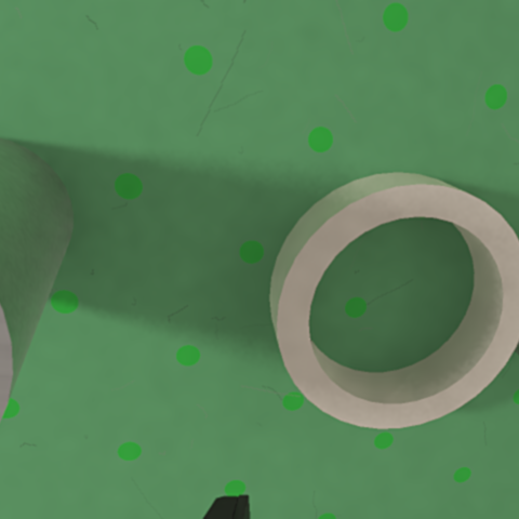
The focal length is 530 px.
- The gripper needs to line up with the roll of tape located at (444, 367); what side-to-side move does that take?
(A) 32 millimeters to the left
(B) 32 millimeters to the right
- B
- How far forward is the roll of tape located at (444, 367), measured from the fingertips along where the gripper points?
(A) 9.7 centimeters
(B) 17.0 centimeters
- A
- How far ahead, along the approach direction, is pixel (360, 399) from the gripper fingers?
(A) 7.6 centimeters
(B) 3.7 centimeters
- A
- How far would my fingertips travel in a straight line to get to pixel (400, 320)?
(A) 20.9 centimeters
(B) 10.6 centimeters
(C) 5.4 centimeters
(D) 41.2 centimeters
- B
